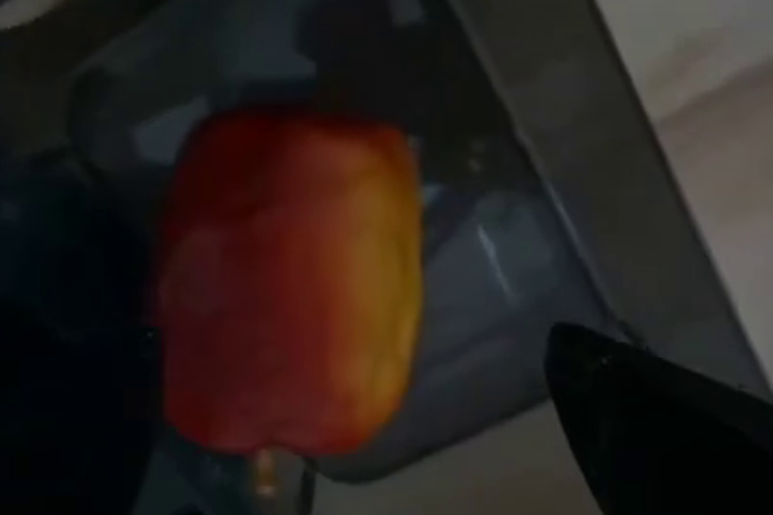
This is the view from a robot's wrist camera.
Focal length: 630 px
Would the gripper have to move left or right to meet the red apple at pixel (289, 281)? Answer in JSON. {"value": "left"}
how much further does the gripper need to advance to be level with the red apple at pixel (289, 281)
Measure in centimetres. Answer in JSON. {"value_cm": 3.2}
